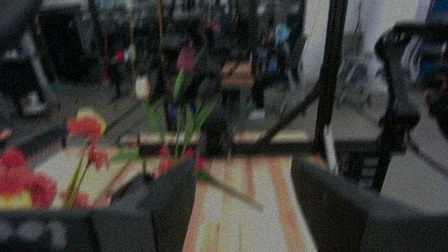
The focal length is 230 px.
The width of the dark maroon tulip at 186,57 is 35 mm.
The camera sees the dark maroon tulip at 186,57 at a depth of 439 mm.
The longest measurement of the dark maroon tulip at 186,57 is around 50 mm.
